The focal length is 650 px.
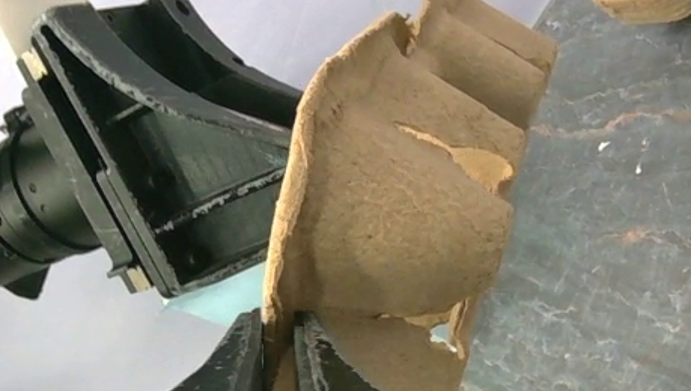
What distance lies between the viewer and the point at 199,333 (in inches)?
33.20

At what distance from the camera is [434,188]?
151mm

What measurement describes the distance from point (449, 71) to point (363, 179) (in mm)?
76

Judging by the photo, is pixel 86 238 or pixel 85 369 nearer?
pixel 86 238

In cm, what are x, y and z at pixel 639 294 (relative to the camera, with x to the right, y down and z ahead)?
(21.2, 7.3, 48.9)

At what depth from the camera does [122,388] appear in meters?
0.84

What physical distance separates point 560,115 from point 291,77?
29.1 centimetres

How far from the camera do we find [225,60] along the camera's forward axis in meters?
0.25

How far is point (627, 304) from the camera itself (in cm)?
49.3

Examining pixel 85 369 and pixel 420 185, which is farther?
pixel 85 369

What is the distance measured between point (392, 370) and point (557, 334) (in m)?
0.41

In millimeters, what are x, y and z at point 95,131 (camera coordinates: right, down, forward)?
(-79, -20, 202)

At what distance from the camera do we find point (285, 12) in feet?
2.36

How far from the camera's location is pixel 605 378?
479 mm

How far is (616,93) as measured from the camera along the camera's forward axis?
0.59 meters

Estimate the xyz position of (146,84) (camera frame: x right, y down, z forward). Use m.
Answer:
(-0.062, -0.034, 0.201)

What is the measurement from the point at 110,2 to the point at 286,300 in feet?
2.00

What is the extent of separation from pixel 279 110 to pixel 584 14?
515mm

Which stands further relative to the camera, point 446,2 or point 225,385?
point 446,2

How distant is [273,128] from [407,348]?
8.3 centimetres

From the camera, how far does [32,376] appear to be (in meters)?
0.79

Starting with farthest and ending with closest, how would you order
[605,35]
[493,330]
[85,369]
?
1. [85,369]
2. [605,35]
3. [493,330]

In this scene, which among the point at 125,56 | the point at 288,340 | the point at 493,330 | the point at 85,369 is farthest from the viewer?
the point at 85,369
